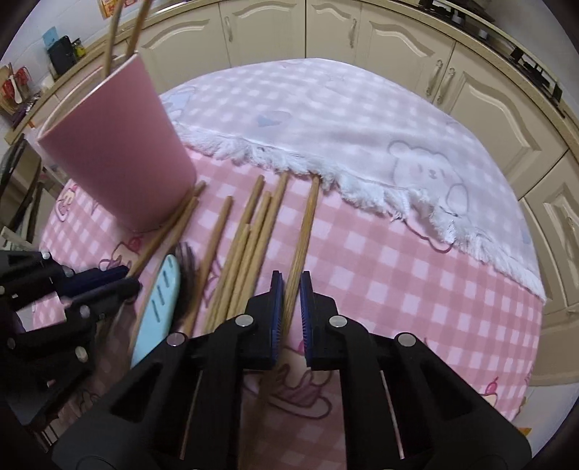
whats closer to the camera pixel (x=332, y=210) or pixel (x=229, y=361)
pixel (x=229, y=361)
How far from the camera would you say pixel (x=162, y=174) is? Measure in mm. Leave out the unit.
123
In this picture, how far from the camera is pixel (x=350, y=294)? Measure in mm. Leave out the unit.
123
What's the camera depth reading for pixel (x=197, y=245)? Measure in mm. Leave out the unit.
139
